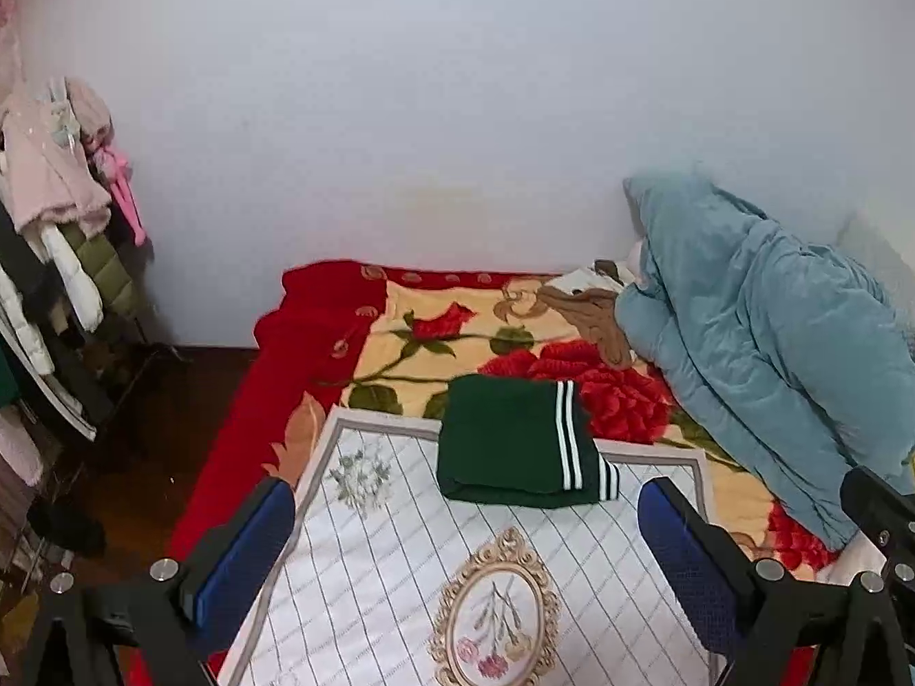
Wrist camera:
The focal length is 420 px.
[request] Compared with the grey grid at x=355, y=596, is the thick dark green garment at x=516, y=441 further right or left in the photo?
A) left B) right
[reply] B
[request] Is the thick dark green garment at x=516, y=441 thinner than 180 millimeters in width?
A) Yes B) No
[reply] B
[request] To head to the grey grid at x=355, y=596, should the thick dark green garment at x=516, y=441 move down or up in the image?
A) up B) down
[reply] B
